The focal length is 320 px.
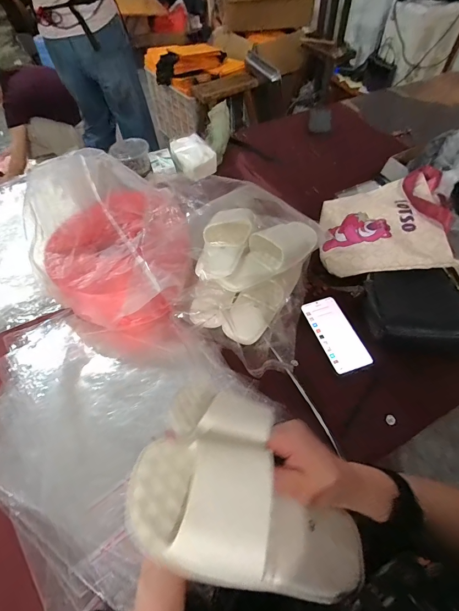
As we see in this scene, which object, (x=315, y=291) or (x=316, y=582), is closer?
(x=316, y=582)

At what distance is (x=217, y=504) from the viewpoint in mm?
266

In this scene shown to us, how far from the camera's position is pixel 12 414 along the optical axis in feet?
1.769

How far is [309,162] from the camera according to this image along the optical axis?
119.0 centimetres

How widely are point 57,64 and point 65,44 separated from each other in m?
0.107

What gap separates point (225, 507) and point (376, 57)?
277.5cm

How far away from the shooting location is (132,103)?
1648mm

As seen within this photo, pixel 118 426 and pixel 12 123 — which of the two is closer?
pixel 118 426

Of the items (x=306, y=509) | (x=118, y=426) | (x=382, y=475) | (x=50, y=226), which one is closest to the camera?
(x=306, y=509)

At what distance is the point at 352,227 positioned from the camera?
27.69 inches

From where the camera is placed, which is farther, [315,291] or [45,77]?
[45,77]

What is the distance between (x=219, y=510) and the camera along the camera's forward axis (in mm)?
264

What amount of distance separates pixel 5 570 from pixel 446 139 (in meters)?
1.227

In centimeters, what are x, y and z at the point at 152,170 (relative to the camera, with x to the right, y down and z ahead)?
(-23.6, -41.5, 98.4)

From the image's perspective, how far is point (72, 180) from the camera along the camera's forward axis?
0.622m

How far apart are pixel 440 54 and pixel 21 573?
2.993m

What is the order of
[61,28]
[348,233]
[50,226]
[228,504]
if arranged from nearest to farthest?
1. [228,504]
2. [50,226]
3. [348,233]
4. [61,28]

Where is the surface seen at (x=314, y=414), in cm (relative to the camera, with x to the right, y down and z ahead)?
(14.0, 17.9, 52.8)

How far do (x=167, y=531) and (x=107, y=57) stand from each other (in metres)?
1.831

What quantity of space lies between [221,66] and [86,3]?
1.374 meters

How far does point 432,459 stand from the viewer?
3.645 feet

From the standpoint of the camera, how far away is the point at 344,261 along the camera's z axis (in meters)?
0.650

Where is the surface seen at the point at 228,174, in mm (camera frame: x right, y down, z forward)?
(-3, -405, 995)
